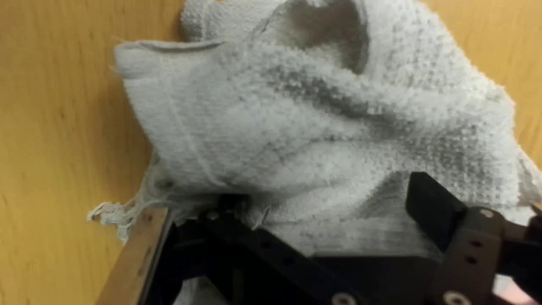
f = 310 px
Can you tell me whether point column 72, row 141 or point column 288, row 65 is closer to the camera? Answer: Point column 288, row 65, I think.
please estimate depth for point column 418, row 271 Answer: It's 0.089 m away.
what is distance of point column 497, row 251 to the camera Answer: The camera is 0.089 m from point column 497, row 251.
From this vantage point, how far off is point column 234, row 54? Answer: Maybe 0.116 m.
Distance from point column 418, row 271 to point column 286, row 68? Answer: Around 0.078 m.
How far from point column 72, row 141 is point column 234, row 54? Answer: About 0.120 m apart.
